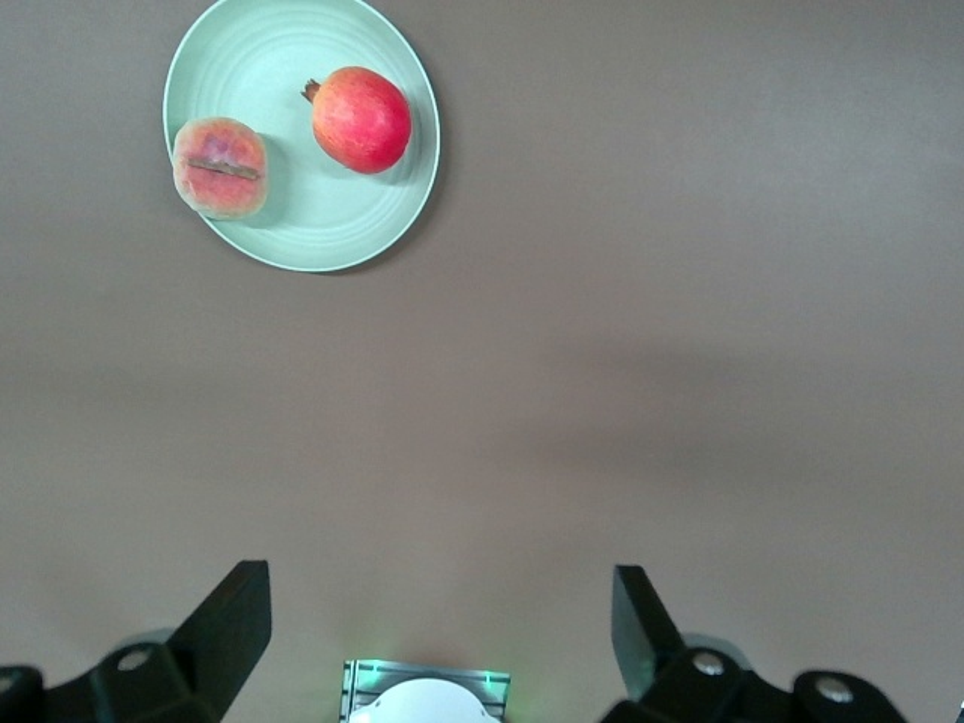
the peach at (x=219, y=154) approach depth from the jaw tips (centimeters):
30.6
vertical aim offset for the peach at (x=219, y=154), gripper frame (centimeters):
up 18.7
the peach at (x=219, y=154) sideways correction (centimeters):
left 19.1
